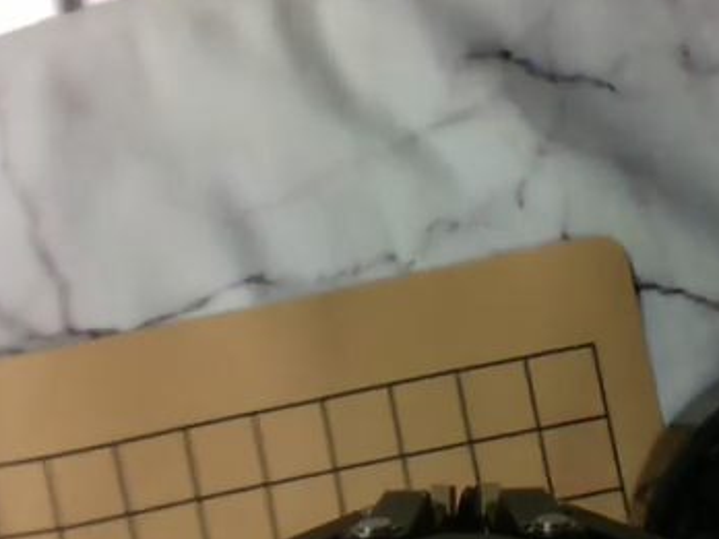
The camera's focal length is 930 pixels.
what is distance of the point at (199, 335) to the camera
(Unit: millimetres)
315
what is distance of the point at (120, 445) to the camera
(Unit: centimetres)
32
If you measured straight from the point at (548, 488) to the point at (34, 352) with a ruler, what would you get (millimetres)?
173
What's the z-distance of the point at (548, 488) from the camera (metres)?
0.30
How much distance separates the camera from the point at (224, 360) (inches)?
12
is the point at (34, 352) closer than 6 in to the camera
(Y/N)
N
